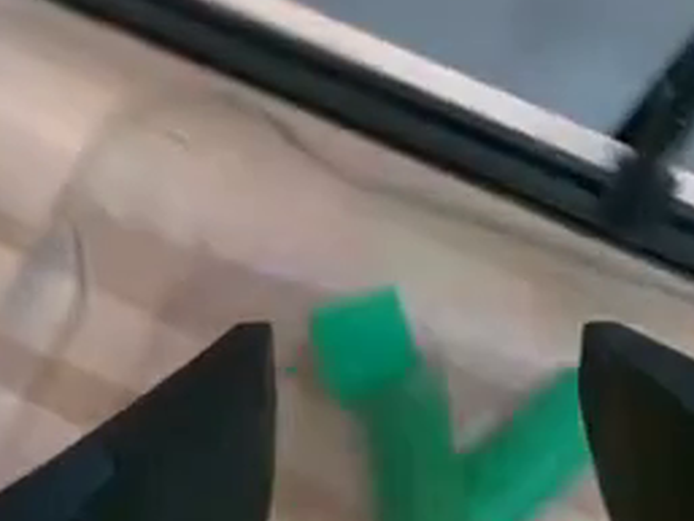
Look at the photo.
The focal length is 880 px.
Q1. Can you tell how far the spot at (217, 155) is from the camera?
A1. 33.8 cm

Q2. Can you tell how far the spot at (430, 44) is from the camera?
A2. 135.8 cm

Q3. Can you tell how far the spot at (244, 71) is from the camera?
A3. 34.6 cm

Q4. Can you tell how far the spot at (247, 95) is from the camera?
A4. 34.6 cm

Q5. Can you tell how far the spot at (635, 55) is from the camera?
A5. 138.2 cm

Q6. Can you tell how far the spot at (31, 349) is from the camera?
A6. 31.0 cm

